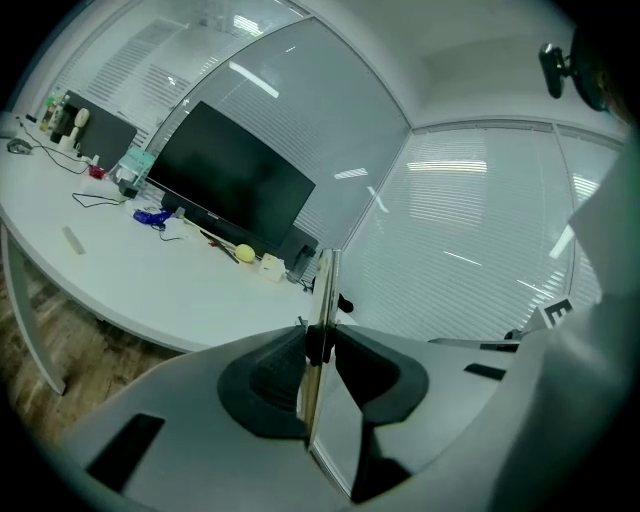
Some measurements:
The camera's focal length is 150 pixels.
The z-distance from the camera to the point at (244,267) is 54.8 cm.
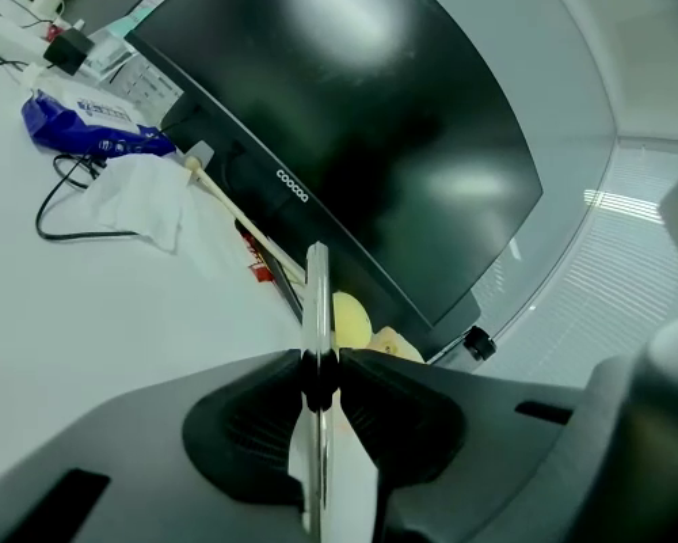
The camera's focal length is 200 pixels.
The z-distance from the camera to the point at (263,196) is 29.3 cm.
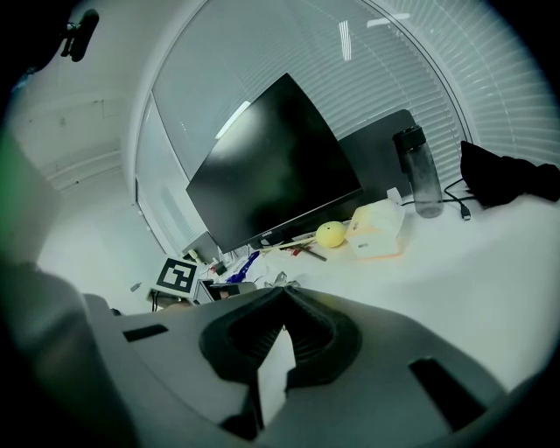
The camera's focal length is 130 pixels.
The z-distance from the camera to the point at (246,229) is 46.4 cm.
